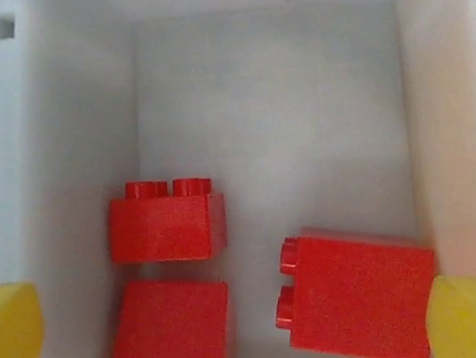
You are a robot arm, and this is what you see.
Query: Where's the white bin at [288, 28] relative to the claw, left or right?
Result: Right
Query: Would the gripper have to move left or right to meet the red lego at [354, 300]?
Result: Right
Query: How much does the wrist need to advance for the fingertips to be even with the white bin at [288, 28]? In inches, please. No need to be exact.
Result: Around 4in
